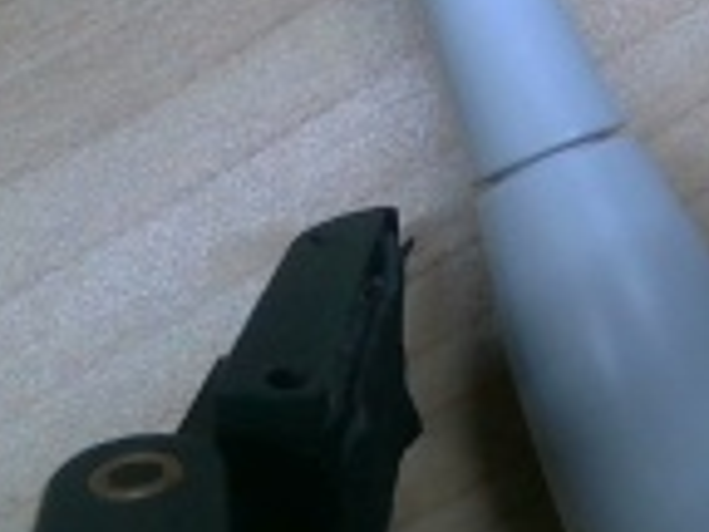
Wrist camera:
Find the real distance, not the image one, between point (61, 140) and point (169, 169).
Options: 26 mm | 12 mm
12 mm
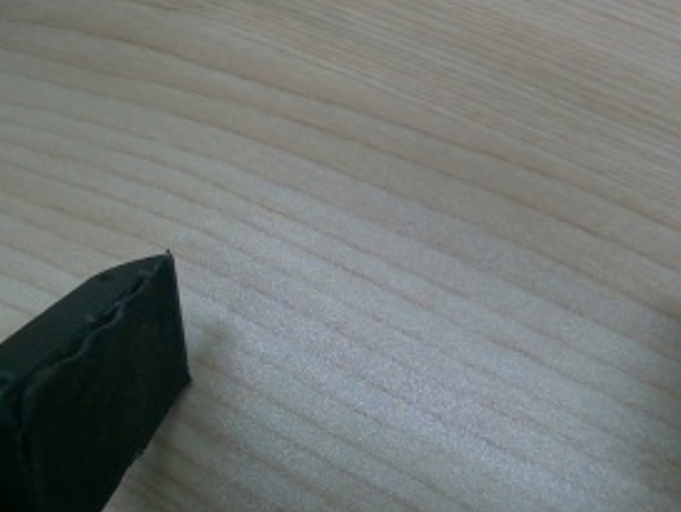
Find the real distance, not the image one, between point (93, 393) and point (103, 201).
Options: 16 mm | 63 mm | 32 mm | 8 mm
63 mm
